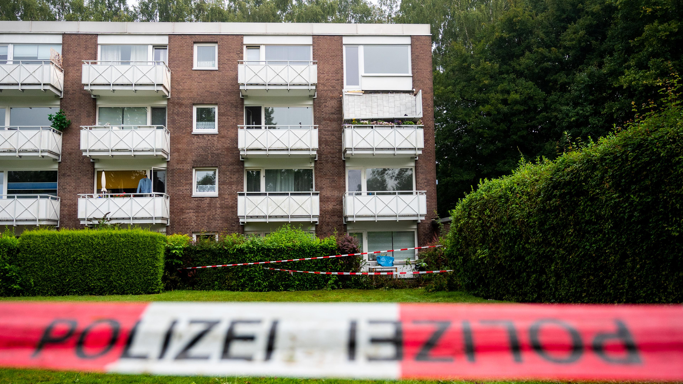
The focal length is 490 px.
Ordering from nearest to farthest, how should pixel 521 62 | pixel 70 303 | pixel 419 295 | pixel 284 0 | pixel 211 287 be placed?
pixel 70 303 < pixel 419 295 < pixel 211 287 < pixel 521 62 < pixel 284 0

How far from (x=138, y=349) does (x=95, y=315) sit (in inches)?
21.0

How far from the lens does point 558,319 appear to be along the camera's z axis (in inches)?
142

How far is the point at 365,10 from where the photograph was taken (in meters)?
39.2

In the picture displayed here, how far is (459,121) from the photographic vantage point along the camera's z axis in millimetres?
32406

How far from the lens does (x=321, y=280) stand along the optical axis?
16.9 metres

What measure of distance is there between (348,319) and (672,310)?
8.17ft

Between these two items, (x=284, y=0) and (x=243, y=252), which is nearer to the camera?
(x=243, y=252)

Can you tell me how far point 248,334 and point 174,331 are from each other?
1.89ft

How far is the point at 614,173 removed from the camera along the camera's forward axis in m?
7.00

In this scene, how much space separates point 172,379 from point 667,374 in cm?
508

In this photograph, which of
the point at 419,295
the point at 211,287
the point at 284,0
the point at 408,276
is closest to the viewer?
the point at 419,295

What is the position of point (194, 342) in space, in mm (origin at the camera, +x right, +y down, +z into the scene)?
(-1085, 1114, 3641)

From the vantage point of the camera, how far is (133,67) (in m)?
21.9

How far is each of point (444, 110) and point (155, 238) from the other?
78.7 feet

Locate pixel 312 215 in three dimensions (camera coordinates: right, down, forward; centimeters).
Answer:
(-127, 105, 2184)

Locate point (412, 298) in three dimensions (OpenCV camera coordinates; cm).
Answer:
(186, 281, 1300)

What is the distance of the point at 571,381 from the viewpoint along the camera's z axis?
14.7ft

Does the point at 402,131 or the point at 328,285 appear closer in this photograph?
the point at 328,285

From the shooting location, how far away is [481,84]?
30641 millimetres

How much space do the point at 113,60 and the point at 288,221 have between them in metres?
11.3

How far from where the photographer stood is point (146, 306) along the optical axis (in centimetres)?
396

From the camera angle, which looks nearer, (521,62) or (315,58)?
(315,58)
